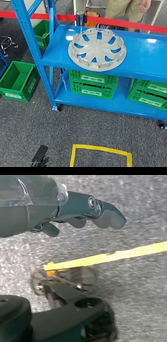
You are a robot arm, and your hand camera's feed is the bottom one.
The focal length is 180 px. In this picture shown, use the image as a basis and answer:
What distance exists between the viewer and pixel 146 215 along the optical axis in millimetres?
522

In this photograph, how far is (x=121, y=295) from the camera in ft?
1.844

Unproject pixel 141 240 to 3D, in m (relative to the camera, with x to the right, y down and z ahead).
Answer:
(0.171, -0.053, 0.533)

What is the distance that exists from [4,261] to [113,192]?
1.359ft

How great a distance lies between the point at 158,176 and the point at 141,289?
325mm

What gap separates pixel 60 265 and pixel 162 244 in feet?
1.023

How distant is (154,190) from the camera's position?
0.511 meters

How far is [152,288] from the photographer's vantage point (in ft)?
1.786

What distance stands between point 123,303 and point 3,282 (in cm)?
40.7

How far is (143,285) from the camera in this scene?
54.8cm

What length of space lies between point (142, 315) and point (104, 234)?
27.5 centimetres

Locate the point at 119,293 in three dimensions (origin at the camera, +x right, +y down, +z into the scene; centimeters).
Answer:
(11.0, 10.9, 56.3)

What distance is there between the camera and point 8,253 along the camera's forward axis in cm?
60.9

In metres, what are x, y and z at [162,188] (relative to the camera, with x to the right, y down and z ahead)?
(0.222, -0.197, 0.507)

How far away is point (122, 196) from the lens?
1.729 ft

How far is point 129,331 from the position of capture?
1.878 ft

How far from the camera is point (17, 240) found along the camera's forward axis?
1.961 feet

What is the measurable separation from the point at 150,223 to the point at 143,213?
3.6cm
